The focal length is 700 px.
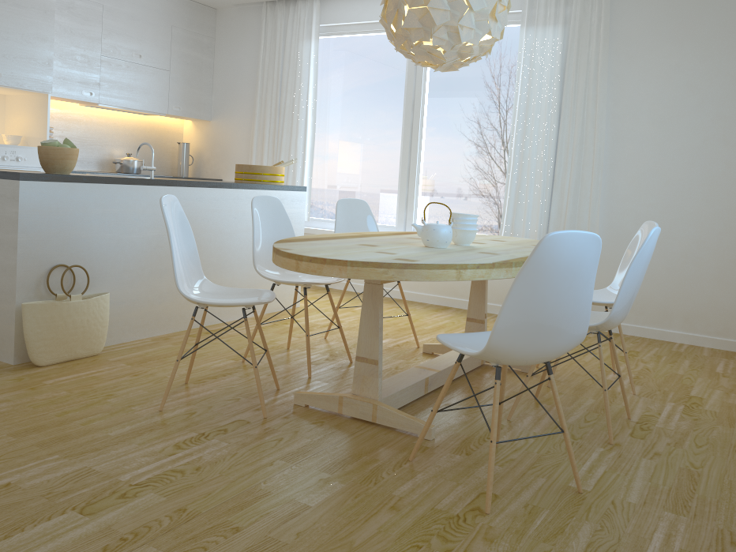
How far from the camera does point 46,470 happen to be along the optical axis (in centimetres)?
233

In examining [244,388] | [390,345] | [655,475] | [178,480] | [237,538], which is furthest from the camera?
[390,345]

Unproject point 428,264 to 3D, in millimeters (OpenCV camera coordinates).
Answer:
(222, -41, 2572)

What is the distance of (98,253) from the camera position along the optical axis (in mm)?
3813

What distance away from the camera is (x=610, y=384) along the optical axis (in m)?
3.87

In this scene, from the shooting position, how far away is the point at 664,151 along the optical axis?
504 cm

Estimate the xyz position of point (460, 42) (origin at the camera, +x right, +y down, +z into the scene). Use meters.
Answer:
(0.43, -1.09, 3.19)

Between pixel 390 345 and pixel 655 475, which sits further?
pixel 390 345

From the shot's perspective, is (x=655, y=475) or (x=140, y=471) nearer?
(x=140, y=471)

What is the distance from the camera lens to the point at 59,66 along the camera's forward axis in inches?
221

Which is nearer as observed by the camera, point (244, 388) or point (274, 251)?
point (274, 251)

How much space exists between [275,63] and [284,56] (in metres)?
0.13

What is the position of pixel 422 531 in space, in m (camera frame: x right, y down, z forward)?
(0.16, 0.75, 2.10)

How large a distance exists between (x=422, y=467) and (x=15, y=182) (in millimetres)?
2368

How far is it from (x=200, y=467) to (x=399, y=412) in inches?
33.6

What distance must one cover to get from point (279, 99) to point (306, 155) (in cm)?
64

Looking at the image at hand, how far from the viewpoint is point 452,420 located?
3.10 metres

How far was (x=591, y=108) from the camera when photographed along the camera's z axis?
5.21 metres

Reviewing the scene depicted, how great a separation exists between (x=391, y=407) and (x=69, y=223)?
1966mm

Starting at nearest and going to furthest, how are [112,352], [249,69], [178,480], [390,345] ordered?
[178,480] < [112,352] < [390,345] < [249,69]

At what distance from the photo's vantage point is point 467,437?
291 centimetres

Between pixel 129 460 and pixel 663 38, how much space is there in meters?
4.55

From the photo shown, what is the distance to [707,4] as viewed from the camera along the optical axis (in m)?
4.81
